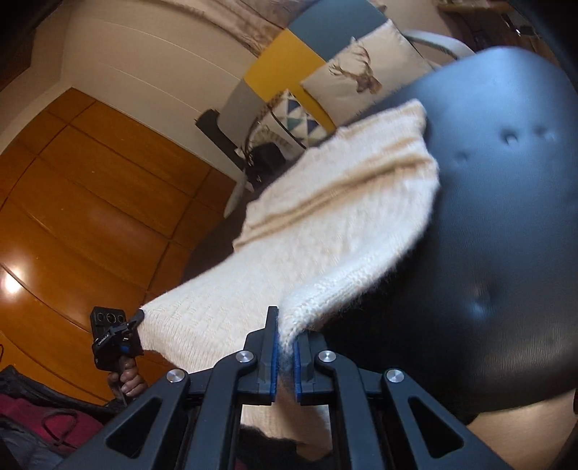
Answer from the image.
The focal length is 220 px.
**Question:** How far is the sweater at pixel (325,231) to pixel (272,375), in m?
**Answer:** It's about 0.224 m.

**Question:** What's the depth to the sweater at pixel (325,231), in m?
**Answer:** Maybe 0.280 m.

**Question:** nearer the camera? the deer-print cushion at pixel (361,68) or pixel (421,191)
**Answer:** I'd say pixel (421,191).

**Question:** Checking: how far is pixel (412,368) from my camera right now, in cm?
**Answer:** Depth: 13.4 cm.

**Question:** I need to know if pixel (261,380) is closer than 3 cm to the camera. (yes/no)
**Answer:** no

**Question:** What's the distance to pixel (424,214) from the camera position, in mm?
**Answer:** Estimated at 172 mm.

